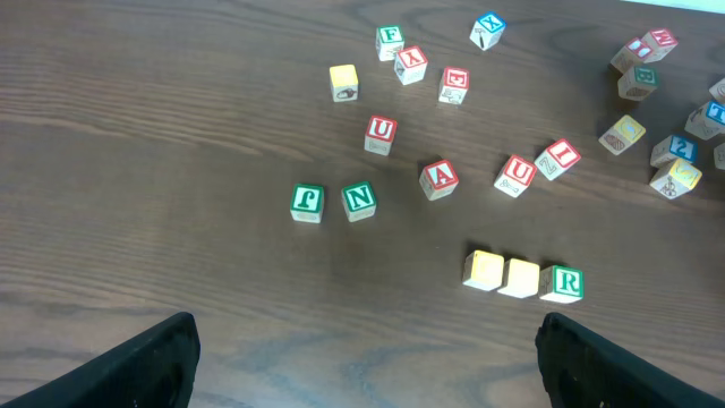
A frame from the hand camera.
what's the real distance the spot at (275, 221) to the spot at (64, 319)
A) 35.5 centimeters
B) 21.8 centimeters
B
What's the depth of the spot at (275, 221) in this frame?
A) 56.5 centimeters
B) 39.6 centimeters
B
What's the camera depth reading for the spot at (220, 363)?
A) 10.6 centimeters
B) 34.1 centimeters
C) 19.0 centimeters
D) 61.3 centimeters
B
Does the spot at (64, 319) fall at a range of less than 70 centimeters from the camera?
A) Yes
B) No
A
